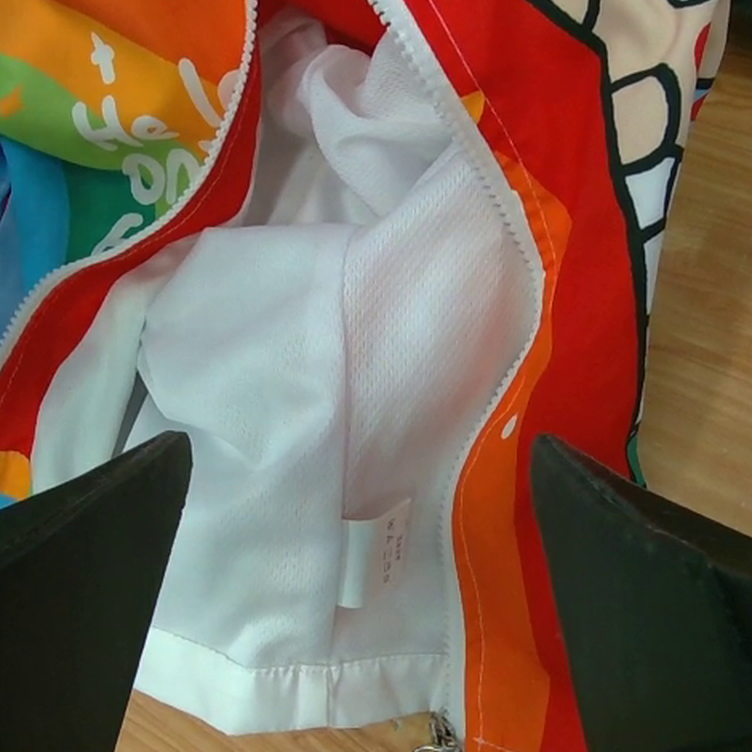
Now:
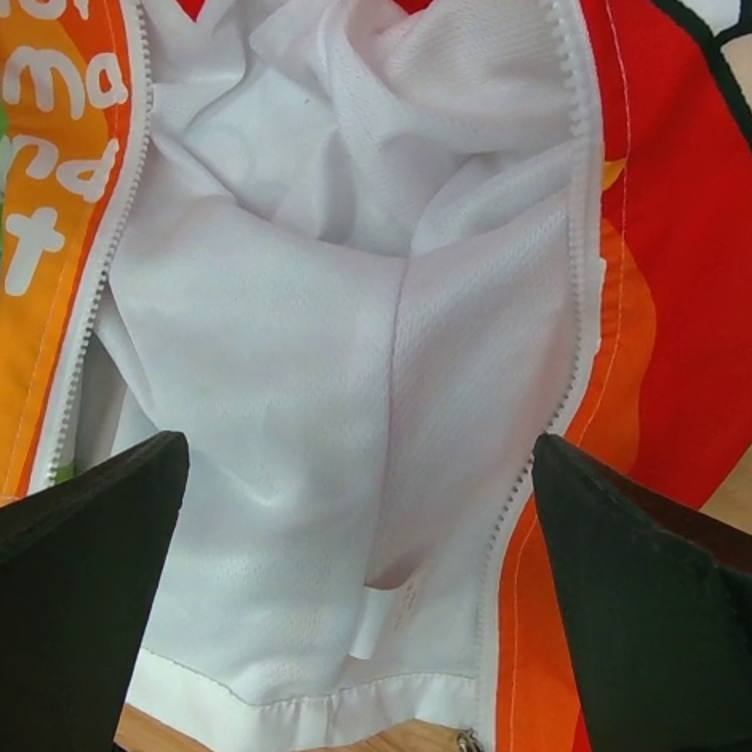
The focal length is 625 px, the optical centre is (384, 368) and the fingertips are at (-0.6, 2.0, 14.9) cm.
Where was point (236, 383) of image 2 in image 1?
[224, 355]
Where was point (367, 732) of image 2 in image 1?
[373, 714]
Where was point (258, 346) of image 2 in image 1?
[240, 319]
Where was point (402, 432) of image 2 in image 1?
[359, 361]
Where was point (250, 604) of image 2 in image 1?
[237, 552]
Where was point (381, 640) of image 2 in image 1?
[369, 588]
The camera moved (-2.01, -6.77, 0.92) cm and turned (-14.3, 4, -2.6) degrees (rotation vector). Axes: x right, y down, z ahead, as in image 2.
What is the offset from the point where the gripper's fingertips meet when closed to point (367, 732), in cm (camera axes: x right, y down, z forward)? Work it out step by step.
In image 1: (373, 714)
Lens distortion: small
Corrected for the turn = (373, 714) rotated by (14.3, -4, 2.6) degrees = (321, 531)
Shift in y = 531 - 732 = -201 px
Pixels from centre = 531 - 368 = 163 px
Depth = (focal length · move down - pixels from centre · move ahead) / shift = (625 · (-6.77) - 163 · 0.92) / (-201) = (-4231.25 - 149.96) / (-201) = -4381.21 / (-201) = 21.8 cm
Right of the camera = (x - centre x) · depth / focal length = (367 - 384) · 21.8 / 625 = -0.6 cm
Down from the camera = (y - centre y) · depth / focal length = (732 - 368) · 21.8 / 625 = 12.7 cm
From the fingertips = (right, down, depth) - fingertips = (-0.6, 12.7, 21.8) - (-0.6, 2.0, 14.9) = (0.0, 10.7, 6.9) cm
Would the fingertips close on that exact spot? no
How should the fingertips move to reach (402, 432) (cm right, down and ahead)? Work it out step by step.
In image 1: (359, 361)
Lens distortion: small
Corrected for the turn = (359, 361) rotated by (14.3, -4, 2.6) degrees = (317, 199)
Shift in y = 199 - 432 = -233 px
Pixels from centre = 199 - 368 = -169 px
Depth = (focal length · move down - pixels from centre · move ahead) / shift = (625 · (-6.77) - (-169) · 0.92) / (-233) = (-4231.25 - (-155.48)) / (-233) = -4075.77 / (-233) = 17.5 cm
Right of the camera = (x - centre x) · depth / focal length = (402 - 384) · 17.5 / 625 = 0.5 cm
Down from the camera = (y - centre y) · depth / focal length = (432 - 368) · 17.5 / 625 = 1.8 cm
From the fingertips = (right, down, depth) - fingertips = (0.5, 1.8, 17.5) - (-0.6, 2.0, 14.9) = (1.1, -0.2, 2.6) cm
Would the fingertips close on that exact spot? no
